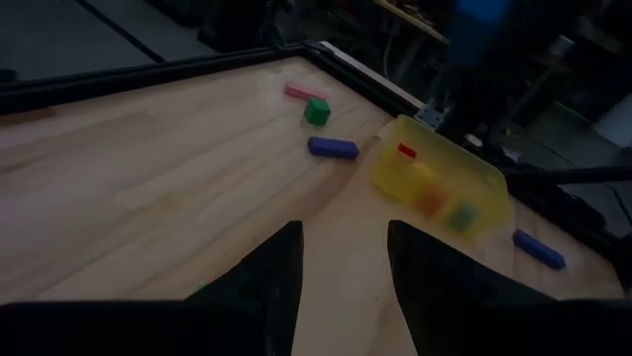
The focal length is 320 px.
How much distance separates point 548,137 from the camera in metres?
3.522

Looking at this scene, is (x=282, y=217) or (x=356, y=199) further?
(x=356, y=199)

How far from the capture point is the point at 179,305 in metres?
0.035

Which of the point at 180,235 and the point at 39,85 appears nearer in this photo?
the point at 180,235

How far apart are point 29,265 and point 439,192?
0.418 m

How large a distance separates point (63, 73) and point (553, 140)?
438.6 cm

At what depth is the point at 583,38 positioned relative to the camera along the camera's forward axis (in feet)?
0.877

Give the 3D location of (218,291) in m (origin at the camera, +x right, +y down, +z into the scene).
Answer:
(-0.019, 0.021, 0.061)

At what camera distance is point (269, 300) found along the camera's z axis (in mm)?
61

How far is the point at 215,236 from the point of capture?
0.959ft

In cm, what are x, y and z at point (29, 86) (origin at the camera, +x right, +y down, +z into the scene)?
(-28.6, -9.3, 31.3)

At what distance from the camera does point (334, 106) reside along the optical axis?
1.907 feet

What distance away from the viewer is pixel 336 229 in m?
0.358

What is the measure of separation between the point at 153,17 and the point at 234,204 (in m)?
2.782

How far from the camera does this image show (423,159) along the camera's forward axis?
1.712 feet

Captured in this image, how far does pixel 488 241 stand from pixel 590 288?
18.0 centimetres

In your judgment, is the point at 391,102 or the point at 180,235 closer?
the point at 180,235

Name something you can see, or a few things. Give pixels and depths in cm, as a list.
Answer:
- bin (440, 183): 41.9 cm
